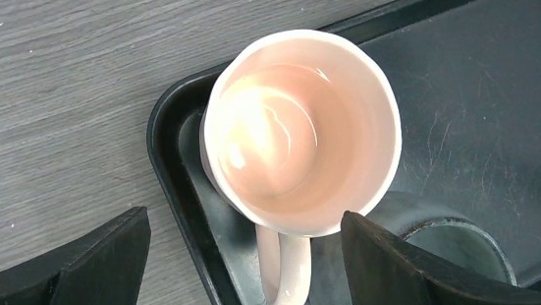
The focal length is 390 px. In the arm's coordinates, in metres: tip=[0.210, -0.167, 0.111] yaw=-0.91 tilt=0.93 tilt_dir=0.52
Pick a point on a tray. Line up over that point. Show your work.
Tray: pixel (468, 50)
Where the gripper would land: (239, 214)
Offset right in the image: about 0.179 m
Offset up in the image: about 0.110 m
Image right, in the arm's axes = (cos(yaw), sin(yaw)) = (cos(-0.91), sin(-0.91)) = (0.614, -0.790)
Image up, in the arm's axes = (-sin(yaw), cos(yaw)) = (0.790, 0.614)
Move = offset right * image right + offset up * image up = 0.179 * (0.614, -0.790) + 0.110 * (0.790, 0.614) = (0.197, -0.074) m
Goal = tip + move = (0.210, -0.167) + (0.197, -0.074) = (0.407, -0.241) m
Distance to move = sqrt(0.197^2 + (-0.074)^2) = 0.210 m
Lined up already (within 0.02 m)? 0.210 >= 0.02, so no
